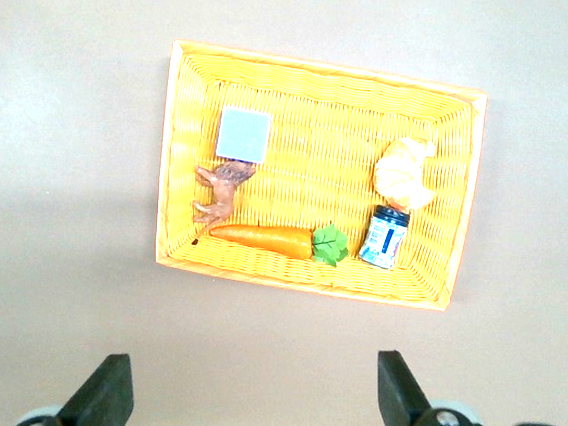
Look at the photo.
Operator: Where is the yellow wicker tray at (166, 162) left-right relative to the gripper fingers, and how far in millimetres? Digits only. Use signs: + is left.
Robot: 134
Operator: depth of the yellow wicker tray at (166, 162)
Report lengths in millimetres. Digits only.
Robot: 527
